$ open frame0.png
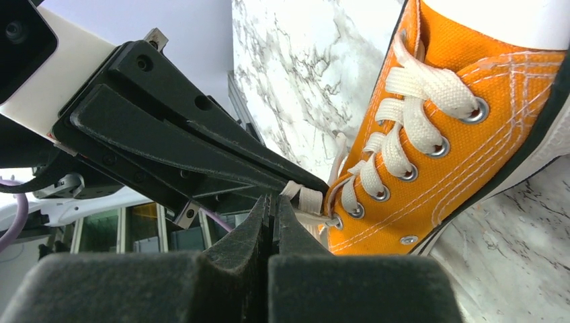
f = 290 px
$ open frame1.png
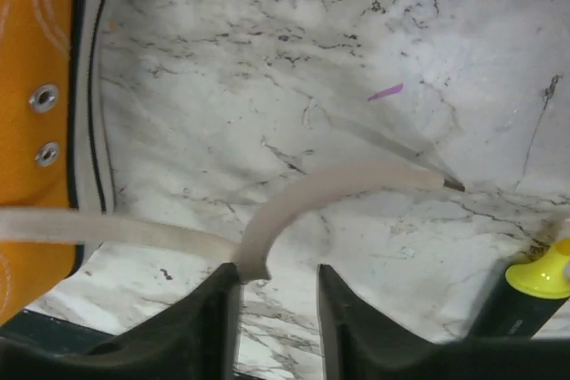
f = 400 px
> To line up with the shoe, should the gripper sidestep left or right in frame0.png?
right
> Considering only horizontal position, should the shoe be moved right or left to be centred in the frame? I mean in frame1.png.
right
